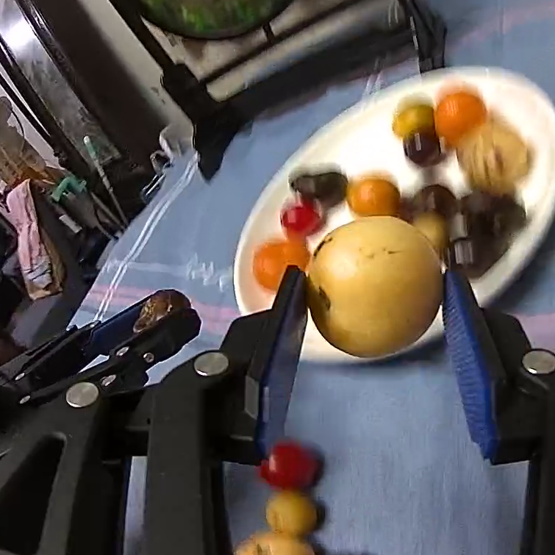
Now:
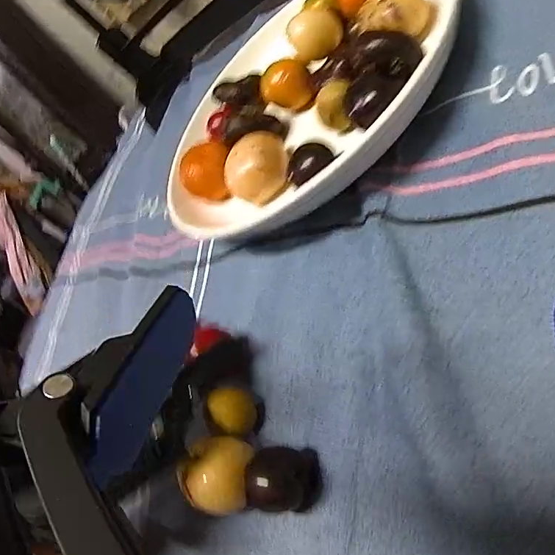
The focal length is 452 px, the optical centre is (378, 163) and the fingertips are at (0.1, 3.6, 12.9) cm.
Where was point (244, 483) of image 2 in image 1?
out of view
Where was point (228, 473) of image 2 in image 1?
out of view
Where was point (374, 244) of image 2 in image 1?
[453, 391]
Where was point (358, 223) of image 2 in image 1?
[437, 363]
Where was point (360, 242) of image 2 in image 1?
[439, 386]
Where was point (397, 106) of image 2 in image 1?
[501, 274]
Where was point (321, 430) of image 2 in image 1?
[382, 541]
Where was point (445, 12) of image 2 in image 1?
[541, 161]
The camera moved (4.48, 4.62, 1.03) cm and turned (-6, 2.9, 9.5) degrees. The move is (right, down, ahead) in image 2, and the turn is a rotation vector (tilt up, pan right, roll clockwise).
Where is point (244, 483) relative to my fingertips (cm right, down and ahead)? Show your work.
Same point in image 1: out of view, so can't triangulate
Estimated depth ≈ 13.9 cm
Right of the camera ≈ -5.2 cm
Down from the camera ≈ 12.5 cm
From the fingertips = (right, down, depth) - fingertips = (-5.2, 12.5, 13.9) - (0.1, 3.6, 12.9) = (-5.3, 8.9, 1.0) cm
If I closed now, would that point be between the fingertips? no
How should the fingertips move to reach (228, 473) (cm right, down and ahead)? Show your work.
Same point in image 1: out of view, so can't triangulate
Estimated depth ≈ 14.7 cm
Right of the camera ≈ -6.2 cm
Down from the camera ≈ 12.8 cm
From the fingertips = (right, down, depth) - fingertips = (-6.2, 12.8, 14.7) - (0.1, 3.6, 12.9) = (-6.3, 9.2, 1.8) cm
If I closed now, would that point be between the fingertips? no
